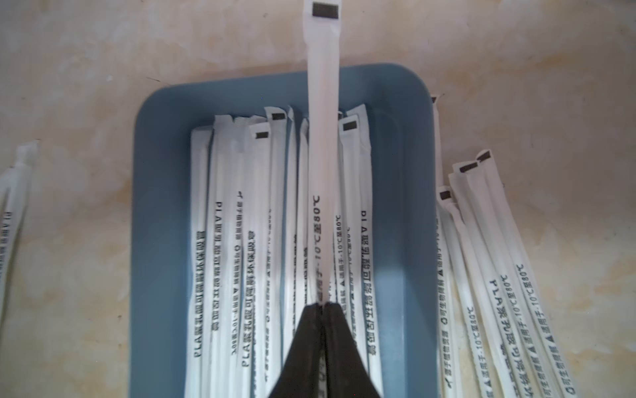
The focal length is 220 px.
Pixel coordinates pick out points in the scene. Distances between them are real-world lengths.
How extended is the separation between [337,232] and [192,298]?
0.125 metres

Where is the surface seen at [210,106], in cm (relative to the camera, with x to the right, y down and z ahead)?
(-7.9, -6.2, 16.5)

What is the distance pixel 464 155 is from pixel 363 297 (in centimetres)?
11.5

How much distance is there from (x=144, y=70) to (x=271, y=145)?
15.0cm

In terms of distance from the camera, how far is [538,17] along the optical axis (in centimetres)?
15.1

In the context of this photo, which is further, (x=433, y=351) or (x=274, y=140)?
(x=274, y=140)

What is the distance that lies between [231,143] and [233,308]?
0.385 ft

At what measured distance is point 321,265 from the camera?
9.9cm

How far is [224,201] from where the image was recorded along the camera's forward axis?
0.174 meters

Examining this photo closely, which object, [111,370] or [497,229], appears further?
[111,370]

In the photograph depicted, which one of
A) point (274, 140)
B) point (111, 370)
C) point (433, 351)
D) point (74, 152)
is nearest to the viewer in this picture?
point (433, 351)

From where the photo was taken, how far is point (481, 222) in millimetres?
148

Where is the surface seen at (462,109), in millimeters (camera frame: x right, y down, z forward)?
(102, -57, 156)

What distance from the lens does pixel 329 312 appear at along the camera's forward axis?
87 mm

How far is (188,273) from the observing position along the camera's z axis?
0.178 meters

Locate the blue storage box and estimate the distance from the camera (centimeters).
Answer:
(161,103), 15.5 centimeters

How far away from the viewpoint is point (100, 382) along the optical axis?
0.194 m

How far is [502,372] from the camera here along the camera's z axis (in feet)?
0.463
